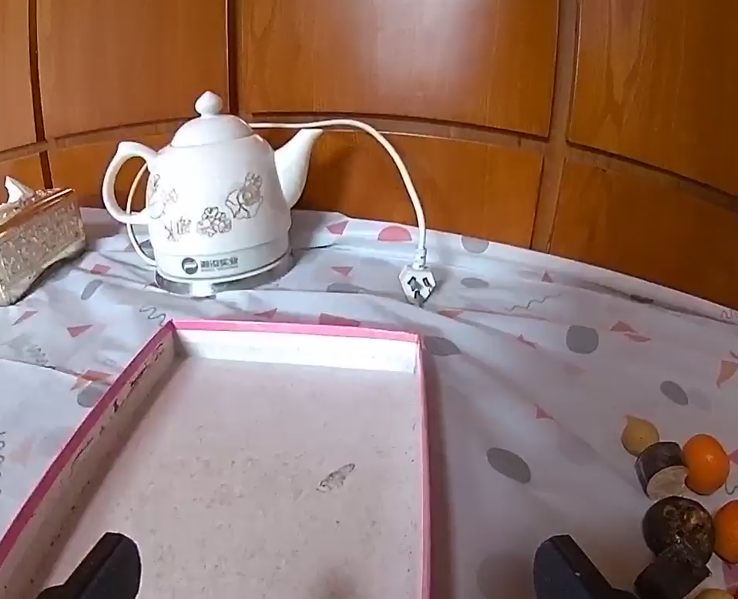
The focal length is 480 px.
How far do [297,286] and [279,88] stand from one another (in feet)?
0.858

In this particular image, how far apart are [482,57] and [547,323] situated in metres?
0.295

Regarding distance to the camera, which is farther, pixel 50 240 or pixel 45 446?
pixel 50 240

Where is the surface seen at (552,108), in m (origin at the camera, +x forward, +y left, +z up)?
(0.471, -0.203, 0.220)

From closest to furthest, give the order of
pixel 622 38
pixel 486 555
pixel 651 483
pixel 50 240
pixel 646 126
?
pixel 486 555
pixel 651 483
pixel 622 38
pixel 646 126
pixel 50 240

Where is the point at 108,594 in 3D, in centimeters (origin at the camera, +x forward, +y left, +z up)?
(7.1, 5.3, -5.8)

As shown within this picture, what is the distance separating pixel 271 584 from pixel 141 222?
0.396 m

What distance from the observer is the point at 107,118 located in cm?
58.3

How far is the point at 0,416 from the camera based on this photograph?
0.861 ft

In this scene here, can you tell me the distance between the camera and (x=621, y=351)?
14.60 inches

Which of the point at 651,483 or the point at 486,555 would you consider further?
the point at 651,483

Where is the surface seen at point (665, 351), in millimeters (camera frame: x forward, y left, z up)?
(367, -268, -33)

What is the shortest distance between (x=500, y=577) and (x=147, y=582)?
0.163 metres

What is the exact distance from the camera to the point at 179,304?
407mm

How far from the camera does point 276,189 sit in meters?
0.445

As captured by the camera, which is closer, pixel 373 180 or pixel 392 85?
pixel 392 85

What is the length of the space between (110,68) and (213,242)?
15.06 inches

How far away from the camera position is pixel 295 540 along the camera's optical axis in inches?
7.72

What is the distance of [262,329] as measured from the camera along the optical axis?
1.074 feet

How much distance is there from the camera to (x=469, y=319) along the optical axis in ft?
1.316

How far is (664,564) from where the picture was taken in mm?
162

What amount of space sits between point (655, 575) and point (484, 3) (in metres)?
0.520

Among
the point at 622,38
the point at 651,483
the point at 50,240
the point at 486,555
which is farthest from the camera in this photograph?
the point at 50,240
